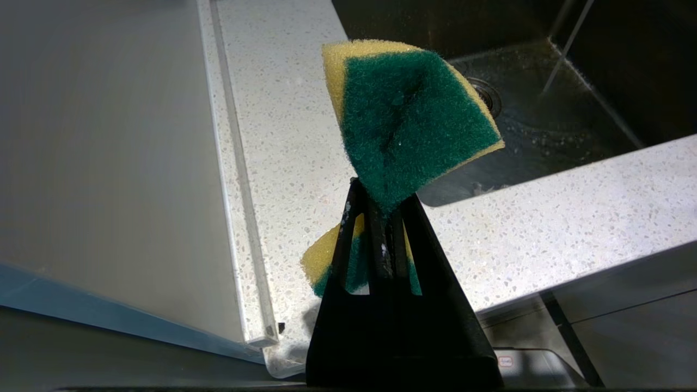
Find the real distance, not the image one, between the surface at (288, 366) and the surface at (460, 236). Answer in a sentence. The actual distance between the surface at (288, 366) and the surface at (460, 236) is close to 18.5 centimeters.
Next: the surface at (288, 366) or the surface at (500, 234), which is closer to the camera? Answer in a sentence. Comparing how far the surface at (288, 366) and the surface at (500, 234) are from the camera, the nearer is the surface at (288, 366).
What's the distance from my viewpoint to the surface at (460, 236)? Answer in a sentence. From the viewpoint of this photo, the surface at (460, 236) is 32.2 centimeters away.
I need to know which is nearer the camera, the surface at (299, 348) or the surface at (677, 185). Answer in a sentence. Of the surface at (299, 348) and the surface at (677, 185), the one in front from the camera's view is the surface at (299, 348).
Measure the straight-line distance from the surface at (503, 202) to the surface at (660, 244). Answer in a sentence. The vector from the surface at (503, 202) to the surface at (660, 244) has a length of 13.9 centimeters.
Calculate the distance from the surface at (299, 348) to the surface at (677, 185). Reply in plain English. Straight-line distance, the surface at (299, 348) to the surface at (677, 185): 38.4 centimeters.
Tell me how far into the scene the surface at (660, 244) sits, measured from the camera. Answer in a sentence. The surface at (660, 244) lies at roughly 31.2 centimeters from the camera.
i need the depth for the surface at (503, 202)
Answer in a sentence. The z-distance from the camera to the surface at (503, 202) is 33.5 centimeters.
